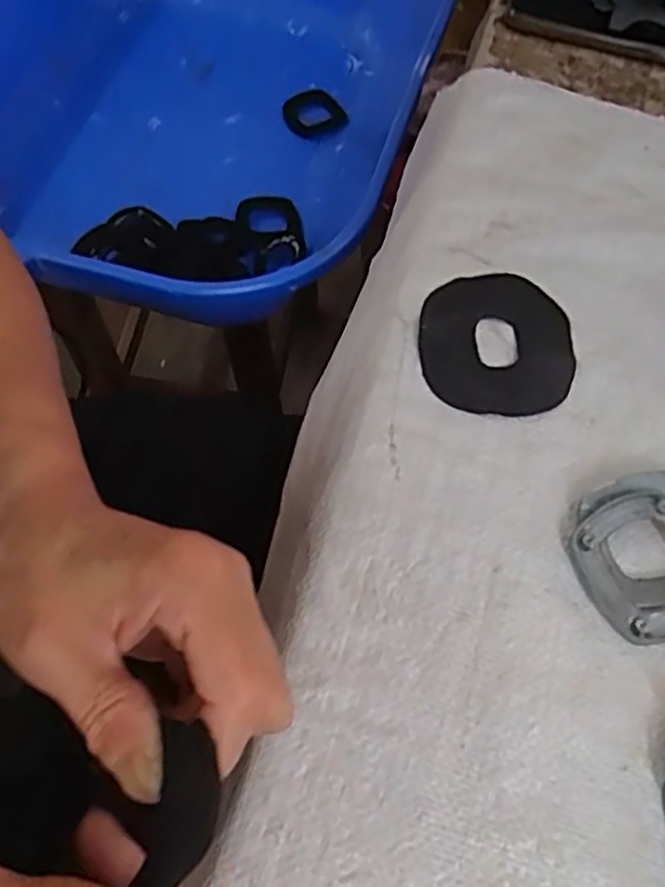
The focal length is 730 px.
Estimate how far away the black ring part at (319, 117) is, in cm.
79.4
